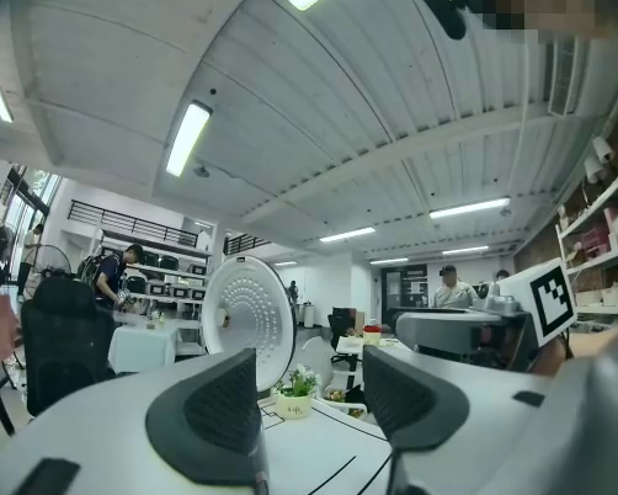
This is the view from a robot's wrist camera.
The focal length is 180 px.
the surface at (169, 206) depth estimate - 291.1 centimeters
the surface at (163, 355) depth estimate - 151.0 centimeters
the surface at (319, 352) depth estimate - 120.8 centimeters
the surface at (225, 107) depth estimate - 149.6 centimeters
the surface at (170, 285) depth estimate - 250.6 centimeters
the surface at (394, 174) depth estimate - 233.8 centimeters
